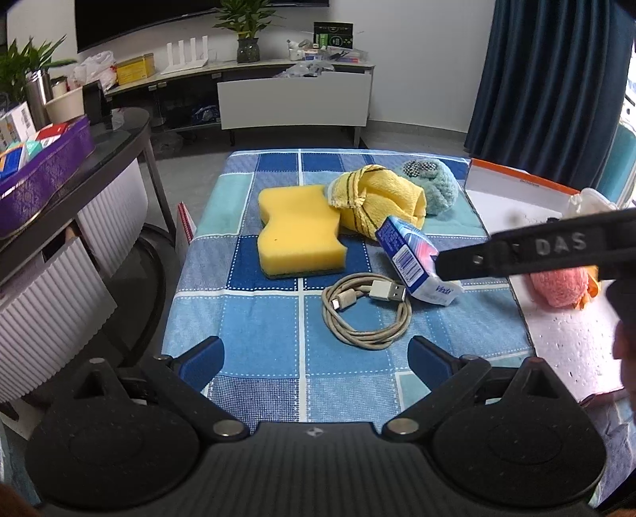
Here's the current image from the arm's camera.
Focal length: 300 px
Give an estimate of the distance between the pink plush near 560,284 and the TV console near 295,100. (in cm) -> About 106.4 cm.
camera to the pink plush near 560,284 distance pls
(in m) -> About 0.195 m.
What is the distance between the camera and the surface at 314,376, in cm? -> About 18.1 cm.
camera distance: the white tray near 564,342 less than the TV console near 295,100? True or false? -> True.
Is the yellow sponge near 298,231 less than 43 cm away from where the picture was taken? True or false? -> True.
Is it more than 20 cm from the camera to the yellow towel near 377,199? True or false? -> True.
